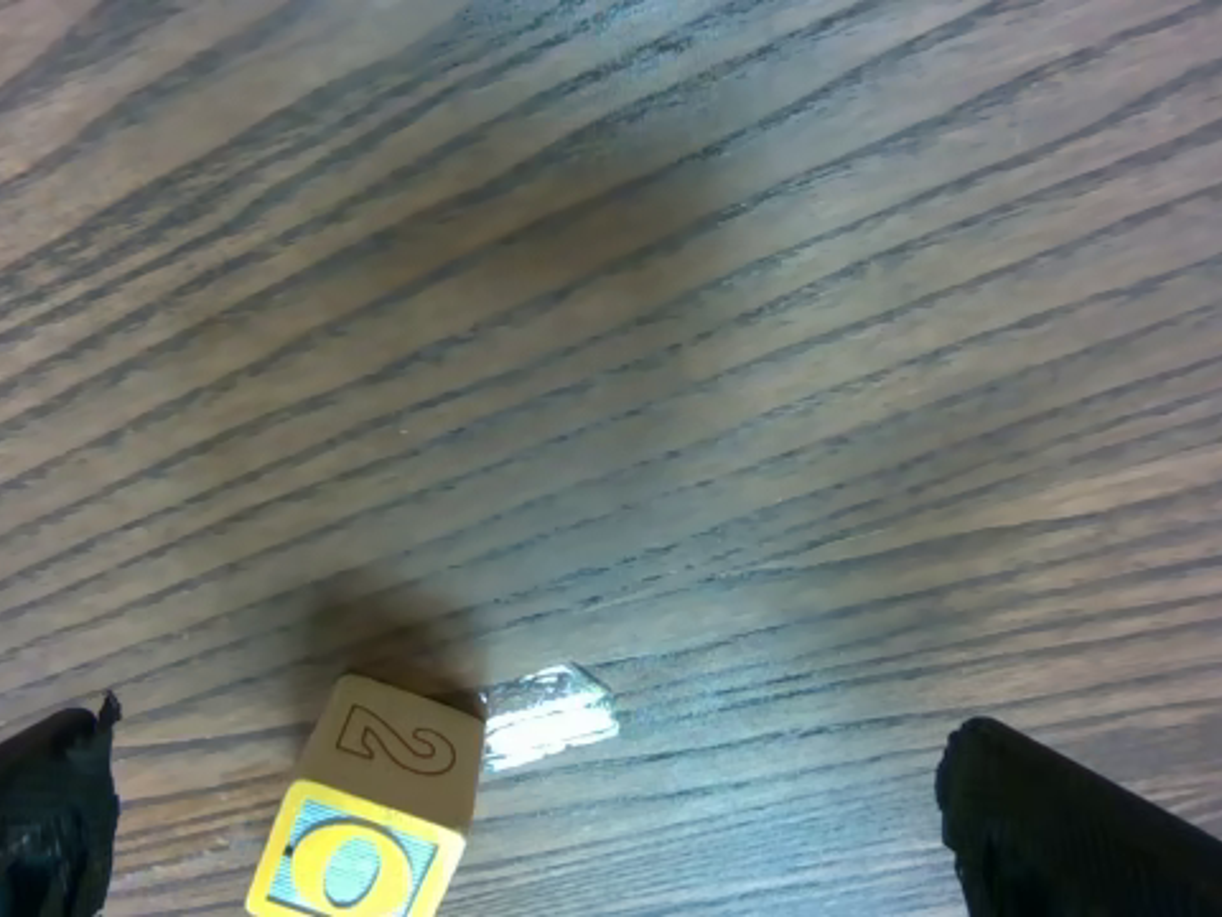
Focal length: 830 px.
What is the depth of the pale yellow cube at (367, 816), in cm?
13.1
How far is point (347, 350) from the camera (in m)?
0.136
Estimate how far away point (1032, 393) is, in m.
0.135
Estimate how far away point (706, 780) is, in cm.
16.2
